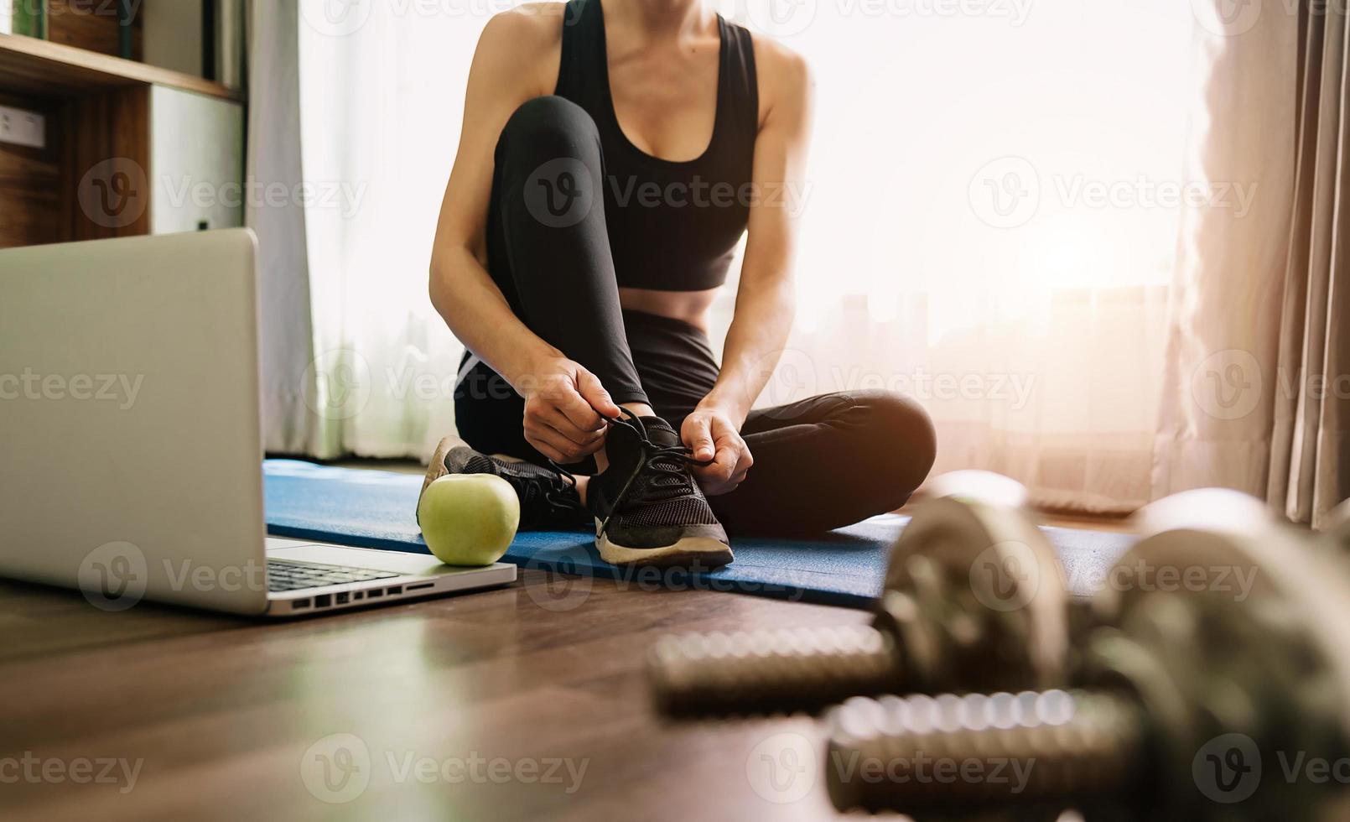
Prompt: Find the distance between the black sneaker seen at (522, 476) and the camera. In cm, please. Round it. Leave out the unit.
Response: 204

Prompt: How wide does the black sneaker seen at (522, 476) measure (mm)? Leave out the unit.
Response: 86

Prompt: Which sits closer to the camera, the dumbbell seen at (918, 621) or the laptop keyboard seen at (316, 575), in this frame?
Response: dumbbell

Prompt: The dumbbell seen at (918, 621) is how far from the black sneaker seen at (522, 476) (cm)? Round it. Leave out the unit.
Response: 118

